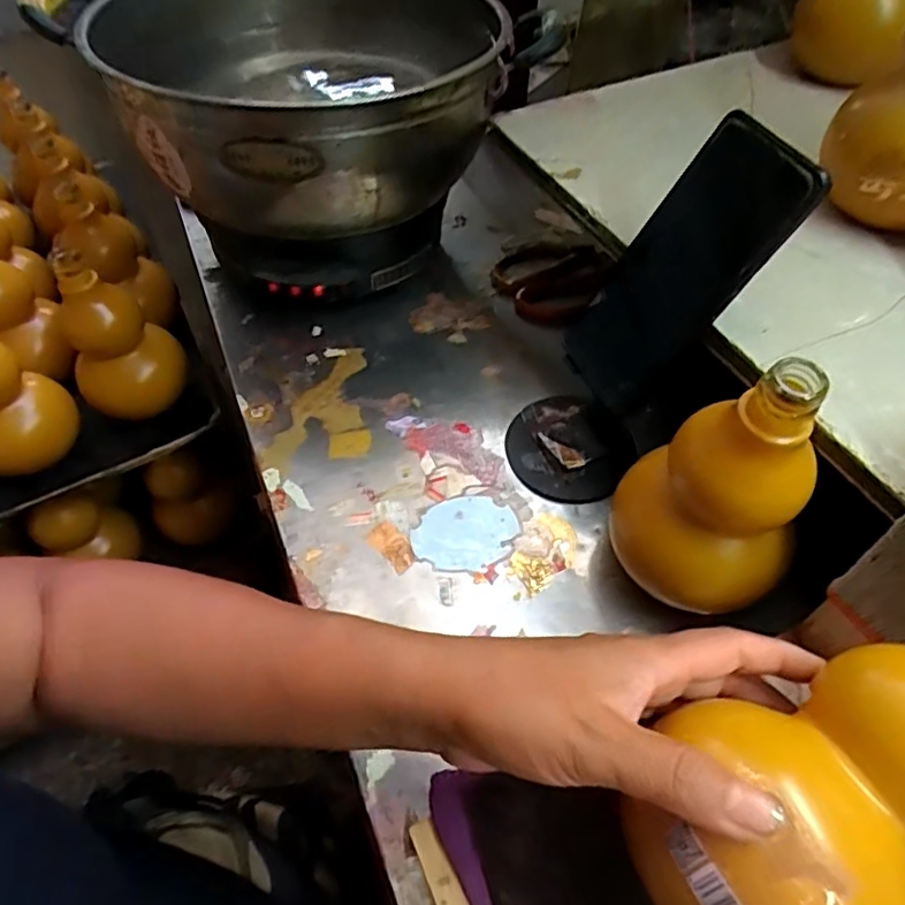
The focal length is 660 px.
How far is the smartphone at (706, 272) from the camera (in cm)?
37.5
